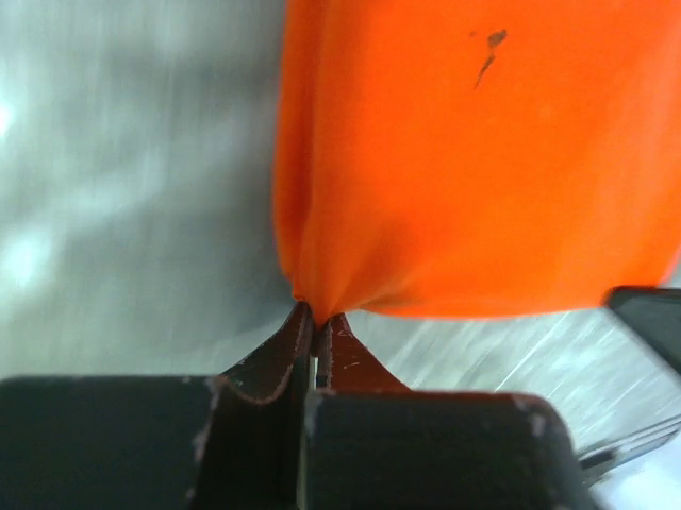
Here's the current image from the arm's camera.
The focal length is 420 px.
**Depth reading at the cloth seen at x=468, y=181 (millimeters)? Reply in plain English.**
The cloth seen at x=468, y=181 appears at a camera distance of 147 mm.

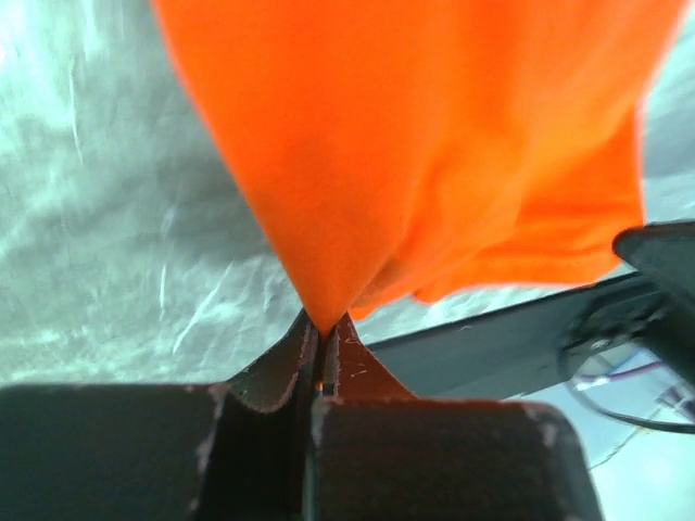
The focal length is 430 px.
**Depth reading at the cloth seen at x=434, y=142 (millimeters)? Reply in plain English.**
The cloth seen at x=434, y=142 appears at a camera distance of 152 mm.

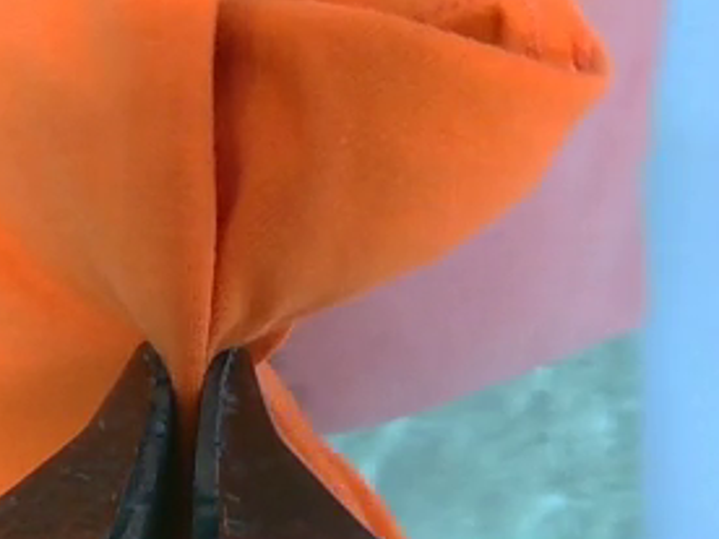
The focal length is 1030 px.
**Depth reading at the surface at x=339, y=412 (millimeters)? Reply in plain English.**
The surface at x=339, y=412 appears at a camera distance of 315 mm.

